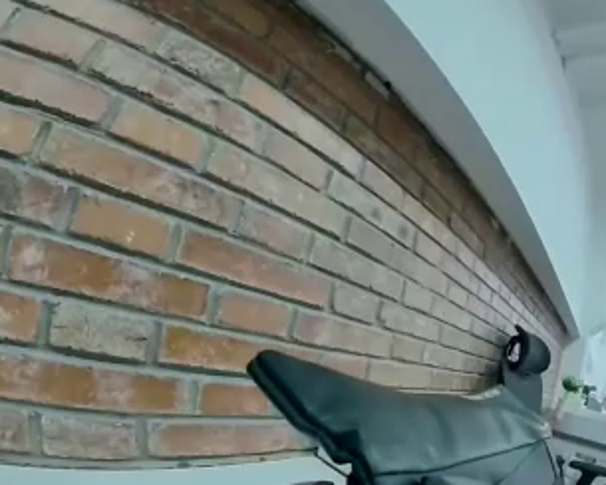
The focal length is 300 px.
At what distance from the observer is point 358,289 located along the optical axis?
51.8cm

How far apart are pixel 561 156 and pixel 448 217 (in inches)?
35.68

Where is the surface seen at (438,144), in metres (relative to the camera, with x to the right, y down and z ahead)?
(0.308, -0.251, 0.690)

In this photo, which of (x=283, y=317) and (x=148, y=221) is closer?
(x=148, y=221)

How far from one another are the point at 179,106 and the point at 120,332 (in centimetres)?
27.2

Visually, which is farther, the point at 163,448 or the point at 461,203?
the point at 461,203

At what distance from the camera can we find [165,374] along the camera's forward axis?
0.33m

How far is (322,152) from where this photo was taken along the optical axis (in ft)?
1.64

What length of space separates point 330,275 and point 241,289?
0.15 metres

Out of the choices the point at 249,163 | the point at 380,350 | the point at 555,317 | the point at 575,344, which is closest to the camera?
the point at 249,163

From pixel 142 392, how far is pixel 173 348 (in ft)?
0.21

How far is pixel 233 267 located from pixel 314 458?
34.1 cm

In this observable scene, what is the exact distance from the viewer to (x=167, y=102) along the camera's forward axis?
37.4cm

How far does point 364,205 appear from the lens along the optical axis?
0.54 m

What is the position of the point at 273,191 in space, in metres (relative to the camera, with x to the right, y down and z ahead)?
(-0.042, -0.071, 0.445)

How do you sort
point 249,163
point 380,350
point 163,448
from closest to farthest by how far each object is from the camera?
point 163,448
point 249,163
point 380,350

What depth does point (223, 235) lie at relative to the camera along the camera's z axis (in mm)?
398

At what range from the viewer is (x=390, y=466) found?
0.07m

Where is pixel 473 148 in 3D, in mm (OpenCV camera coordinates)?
(353, -225, 600)

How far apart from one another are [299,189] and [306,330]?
21.3 cm

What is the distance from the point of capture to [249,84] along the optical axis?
0.44 metres

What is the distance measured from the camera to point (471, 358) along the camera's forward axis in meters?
0.76

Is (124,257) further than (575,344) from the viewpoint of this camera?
No
